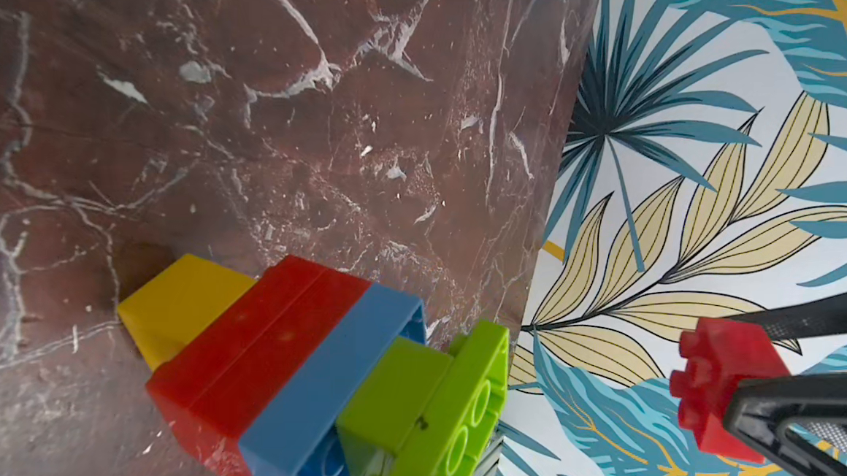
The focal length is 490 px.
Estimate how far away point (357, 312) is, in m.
0.154
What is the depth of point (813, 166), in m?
0.620
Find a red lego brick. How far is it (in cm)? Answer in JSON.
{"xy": [726, 352], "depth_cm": 16.0}
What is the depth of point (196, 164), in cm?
19.1
